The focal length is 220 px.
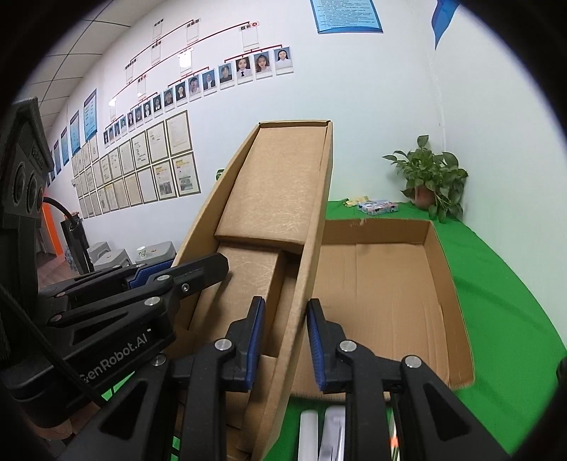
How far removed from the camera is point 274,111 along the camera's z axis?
3.606 ft

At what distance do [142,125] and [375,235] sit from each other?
196.7cm

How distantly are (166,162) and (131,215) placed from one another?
81.7 centimetres

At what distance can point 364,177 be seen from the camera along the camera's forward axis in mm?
1122

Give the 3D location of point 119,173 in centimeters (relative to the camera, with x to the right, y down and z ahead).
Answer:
(-167.9, -74.9, 167.7)

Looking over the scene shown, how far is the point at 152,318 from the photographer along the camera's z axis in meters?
0.07

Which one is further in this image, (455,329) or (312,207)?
(455,329)

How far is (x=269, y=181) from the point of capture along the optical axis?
16.5 cm

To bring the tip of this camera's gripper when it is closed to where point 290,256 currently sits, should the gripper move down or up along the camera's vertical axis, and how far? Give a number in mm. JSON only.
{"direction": "up", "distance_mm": 30}

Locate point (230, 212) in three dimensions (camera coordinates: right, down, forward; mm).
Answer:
(-40, -26, 159)

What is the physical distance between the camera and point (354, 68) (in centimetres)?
84.7

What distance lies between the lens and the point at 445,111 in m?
0.72

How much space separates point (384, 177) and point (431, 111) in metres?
0.49

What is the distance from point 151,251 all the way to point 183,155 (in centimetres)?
80.0

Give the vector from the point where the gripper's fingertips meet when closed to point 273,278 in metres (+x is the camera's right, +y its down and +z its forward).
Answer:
(-0.008, -0.017, 0.007)

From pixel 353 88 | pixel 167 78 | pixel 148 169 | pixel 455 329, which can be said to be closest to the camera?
pixel 455 329

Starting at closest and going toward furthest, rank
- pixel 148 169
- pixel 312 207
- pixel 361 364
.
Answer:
pixel 361 364
pixel 312 207
pixel 148 169

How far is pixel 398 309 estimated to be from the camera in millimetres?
327

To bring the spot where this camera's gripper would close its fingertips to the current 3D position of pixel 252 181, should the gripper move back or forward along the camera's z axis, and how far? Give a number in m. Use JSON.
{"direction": "forward", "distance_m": 0.040}

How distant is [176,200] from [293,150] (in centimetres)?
171.6

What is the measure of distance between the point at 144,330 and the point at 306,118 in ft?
4.13

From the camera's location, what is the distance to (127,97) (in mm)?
1260

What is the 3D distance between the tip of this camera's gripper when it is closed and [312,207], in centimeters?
6.8

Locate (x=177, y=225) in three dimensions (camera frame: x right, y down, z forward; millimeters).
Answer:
(-912, -183, 1716)

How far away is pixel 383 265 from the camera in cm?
40.4

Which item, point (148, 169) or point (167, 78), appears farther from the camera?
point (148, 169)

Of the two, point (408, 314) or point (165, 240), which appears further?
point (165, 240)
